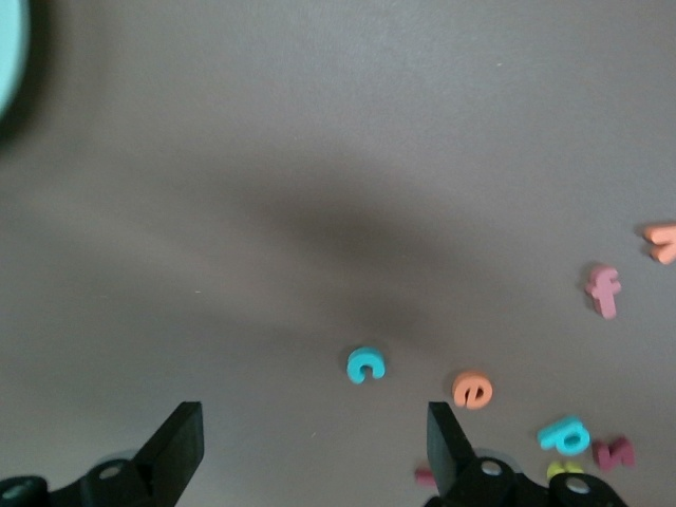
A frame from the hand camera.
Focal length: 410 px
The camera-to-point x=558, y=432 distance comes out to 28 cm.
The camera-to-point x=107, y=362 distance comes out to 29 cm.
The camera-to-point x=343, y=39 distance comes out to 21 cm.
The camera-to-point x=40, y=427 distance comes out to 31 cm.
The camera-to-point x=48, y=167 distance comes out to 24 cm.
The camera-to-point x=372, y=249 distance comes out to 25 cm.
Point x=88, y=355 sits 29 cm from the camera.
